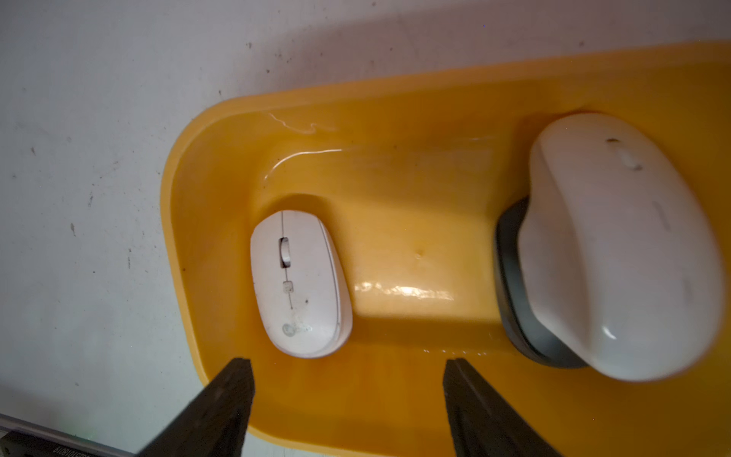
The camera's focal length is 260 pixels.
[request] How much farther forward along the gripper's axis is the white mouse located at (300, 288) than the fingertips in cm?
[reply] 6.4 cm
[request] Does the hand's line of travel pass the white mouse located at (300, 288) at a distance of 2 cm or less?
[reply] No
